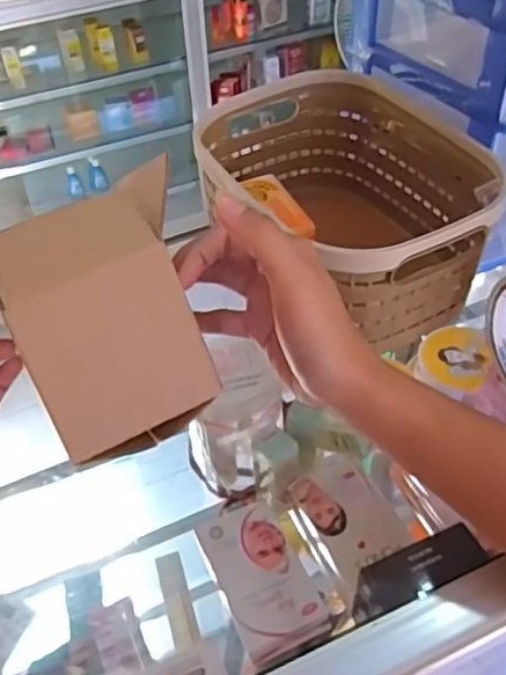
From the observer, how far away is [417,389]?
315mm

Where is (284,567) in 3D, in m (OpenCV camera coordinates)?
(0.026, 0.194, 0.552)

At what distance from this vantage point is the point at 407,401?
310mm

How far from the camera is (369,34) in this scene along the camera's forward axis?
496 mm

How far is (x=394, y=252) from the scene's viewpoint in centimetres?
37.4

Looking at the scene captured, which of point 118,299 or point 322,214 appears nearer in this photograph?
point 118,299

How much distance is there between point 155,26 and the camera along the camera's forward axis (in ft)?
6.487

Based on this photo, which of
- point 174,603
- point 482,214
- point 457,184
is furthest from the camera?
point 174,603

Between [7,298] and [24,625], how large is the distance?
609 millimetres

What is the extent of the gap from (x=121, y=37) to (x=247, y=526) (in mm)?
1440

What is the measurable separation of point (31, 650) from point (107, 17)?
164.5cm

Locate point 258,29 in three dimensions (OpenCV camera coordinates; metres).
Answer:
(0.015, -0.865, 1.796)

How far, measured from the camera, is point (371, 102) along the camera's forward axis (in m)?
0.503

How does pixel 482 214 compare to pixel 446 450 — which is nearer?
pixel 446 450

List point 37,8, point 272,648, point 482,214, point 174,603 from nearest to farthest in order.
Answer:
1. point 482,214
2. point 272,648
3. point 174,603
4. point 37,8

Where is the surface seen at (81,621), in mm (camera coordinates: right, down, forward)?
(-198, 327, 739)

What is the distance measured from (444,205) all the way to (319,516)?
0.914ft

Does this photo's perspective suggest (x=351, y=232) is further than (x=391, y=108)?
Yes

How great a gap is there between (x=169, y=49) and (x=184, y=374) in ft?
6.443

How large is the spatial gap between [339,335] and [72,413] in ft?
0.422

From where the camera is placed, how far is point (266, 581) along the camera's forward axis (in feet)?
1.793

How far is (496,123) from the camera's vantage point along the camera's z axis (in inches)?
16.62

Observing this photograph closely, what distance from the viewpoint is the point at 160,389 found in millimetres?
309
